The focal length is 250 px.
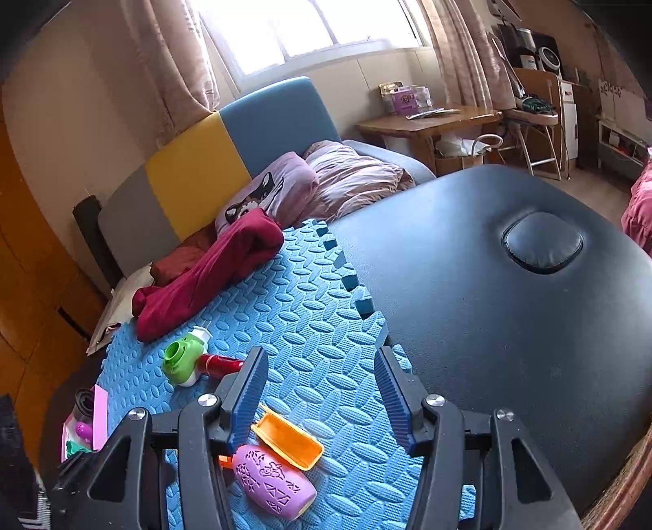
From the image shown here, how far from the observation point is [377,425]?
16.5 cm

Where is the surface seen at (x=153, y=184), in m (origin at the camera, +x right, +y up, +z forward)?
(-0.668, 0.400, 0.780)

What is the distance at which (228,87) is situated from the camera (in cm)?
83.1

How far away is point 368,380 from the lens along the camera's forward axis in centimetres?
19.6

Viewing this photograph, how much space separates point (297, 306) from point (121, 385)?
13.88 inches

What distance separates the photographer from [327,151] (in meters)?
0.71

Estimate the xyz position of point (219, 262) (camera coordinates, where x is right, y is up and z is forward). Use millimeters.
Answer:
(-147, 32, 341)

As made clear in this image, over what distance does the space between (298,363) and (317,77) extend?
1285 millimetres

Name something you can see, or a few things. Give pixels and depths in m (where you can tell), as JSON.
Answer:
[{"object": "orange tray", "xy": [287, 442], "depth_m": 0.162}, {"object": "round cushion insert", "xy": [542, 243]}, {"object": "black padded table", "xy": [508, 327], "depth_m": 0.190}, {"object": "purple patterned capsule", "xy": [275, 482], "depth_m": 0.130}]

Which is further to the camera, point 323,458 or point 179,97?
point 179,97

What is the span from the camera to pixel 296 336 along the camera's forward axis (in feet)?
0.85

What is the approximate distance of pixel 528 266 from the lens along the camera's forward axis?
23.2cm

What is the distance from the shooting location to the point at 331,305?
27.5cm

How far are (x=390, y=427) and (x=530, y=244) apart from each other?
0.972 ft

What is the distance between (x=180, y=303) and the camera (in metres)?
0.36

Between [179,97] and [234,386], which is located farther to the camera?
[179,97]

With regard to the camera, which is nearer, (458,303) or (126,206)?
(458,303)

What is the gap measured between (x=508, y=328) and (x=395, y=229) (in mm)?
226
